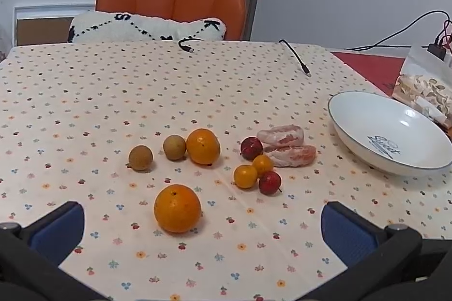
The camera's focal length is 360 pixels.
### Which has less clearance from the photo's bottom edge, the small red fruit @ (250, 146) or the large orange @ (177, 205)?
the large orange

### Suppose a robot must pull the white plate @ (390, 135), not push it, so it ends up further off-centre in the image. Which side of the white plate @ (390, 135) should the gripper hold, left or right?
right

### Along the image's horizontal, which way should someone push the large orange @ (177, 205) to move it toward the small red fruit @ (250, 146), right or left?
right

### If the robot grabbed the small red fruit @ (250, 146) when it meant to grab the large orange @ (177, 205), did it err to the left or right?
right

